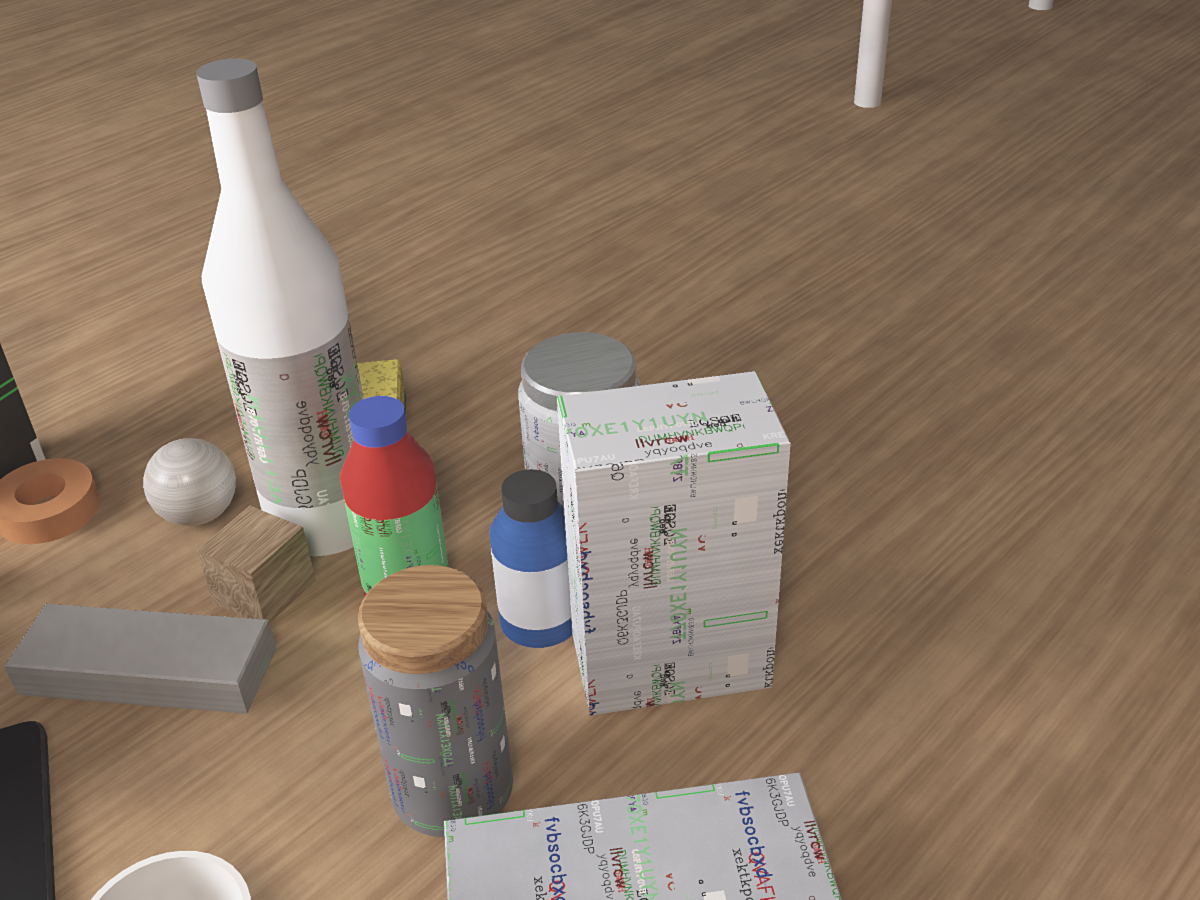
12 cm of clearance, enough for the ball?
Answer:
Yes.
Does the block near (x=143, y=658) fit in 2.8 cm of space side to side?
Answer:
No.
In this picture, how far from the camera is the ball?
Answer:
78.3 cm.
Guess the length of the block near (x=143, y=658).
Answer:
13.9 cm.
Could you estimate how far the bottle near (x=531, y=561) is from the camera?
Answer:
68.2 cm.
